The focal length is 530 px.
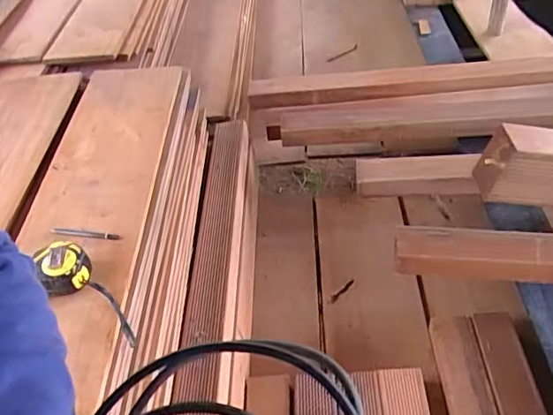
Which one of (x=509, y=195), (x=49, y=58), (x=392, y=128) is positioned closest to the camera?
(x=509, y=195)

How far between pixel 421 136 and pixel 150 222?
0.605m

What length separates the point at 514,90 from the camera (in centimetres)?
118.6

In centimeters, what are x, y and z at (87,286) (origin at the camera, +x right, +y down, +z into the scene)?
(-25.0, 10.5, 70.4)

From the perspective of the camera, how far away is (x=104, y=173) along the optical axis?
0.903 meters

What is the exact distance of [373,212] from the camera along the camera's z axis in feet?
3.867

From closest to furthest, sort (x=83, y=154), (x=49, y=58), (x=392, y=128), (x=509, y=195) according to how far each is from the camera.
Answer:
(x=509, y=195) < (x=83, y=154) < (x=392, y=128) < (x=49, y=58)

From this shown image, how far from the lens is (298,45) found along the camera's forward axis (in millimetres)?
2053

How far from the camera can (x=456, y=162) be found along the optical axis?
3.264 feet

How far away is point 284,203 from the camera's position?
4.215ft

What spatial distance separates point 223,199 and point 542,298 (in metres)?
0.638

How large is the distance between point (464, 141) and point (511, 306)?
1.157 ft

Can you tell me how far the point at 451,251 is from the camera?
804 mm

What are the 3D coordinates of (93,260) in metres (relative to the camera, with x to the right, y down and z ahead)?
(-0.262, 0.076, 0.760)

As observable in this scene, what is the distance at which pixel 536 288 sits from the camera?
35.35 inches

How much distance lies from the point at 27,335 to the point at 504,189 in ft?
1.485

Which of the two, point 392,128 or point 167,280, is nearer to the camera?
point 167,280

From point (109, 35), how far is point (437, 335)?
119.2 cm

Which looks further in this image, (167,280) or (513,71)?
(513,71)

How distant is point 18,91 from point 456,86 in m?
1.000

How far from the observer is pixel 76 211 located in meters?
0.833

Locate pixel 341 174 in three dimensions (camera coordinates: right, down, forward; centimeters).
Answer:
(29.9, -15.3, 244.9)
